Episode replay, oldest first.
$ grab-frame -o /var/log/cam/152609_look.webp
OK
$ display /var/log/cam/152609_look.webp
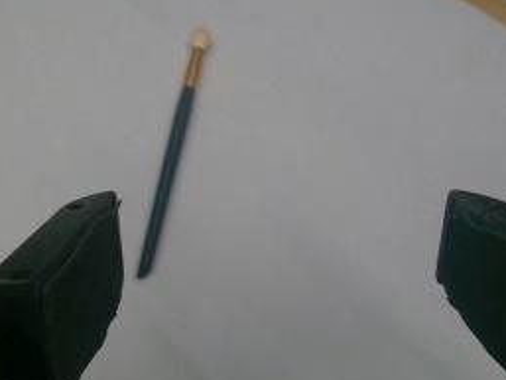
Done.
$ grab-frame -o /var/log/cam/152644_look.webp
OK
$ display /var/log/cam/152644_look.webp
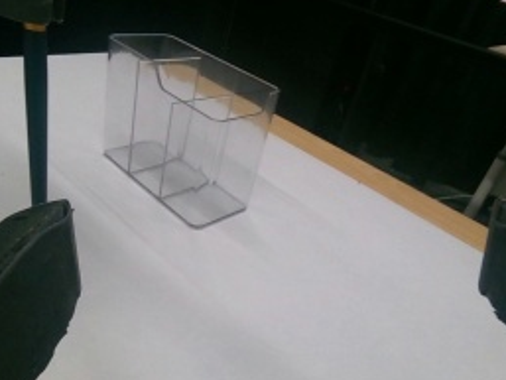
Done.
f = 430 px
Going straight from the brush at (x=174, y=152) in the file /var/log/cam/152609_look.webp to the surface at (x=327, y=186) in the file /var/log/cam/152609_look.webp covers 0.079 m.
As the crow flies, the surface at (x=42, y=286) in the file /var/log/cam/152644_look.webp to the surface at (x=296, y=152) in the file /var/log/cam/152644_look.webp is 0.400 m.
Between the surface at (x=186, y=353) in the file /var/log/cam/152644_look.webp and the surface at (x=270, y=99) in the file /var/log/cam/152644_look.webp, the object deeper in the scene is the surface at (x=270, y=99) in the file /var/log/cam/152644_look.webp.
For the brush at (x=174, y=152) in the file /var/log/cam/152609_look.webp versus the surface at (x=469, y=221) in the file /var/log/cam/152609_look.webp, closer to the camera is the surface at (x=469, y=221) in the file /var/log/cam/152609_look.webp.
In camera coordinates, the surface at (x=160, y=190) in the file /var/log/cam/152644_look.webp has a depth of 0.318 m.
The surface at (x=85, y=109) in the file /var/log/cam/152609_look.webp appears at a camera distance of 0.216 m.
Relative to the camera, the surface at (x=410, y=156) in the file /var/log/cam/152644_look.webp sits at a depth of 1.799 m.
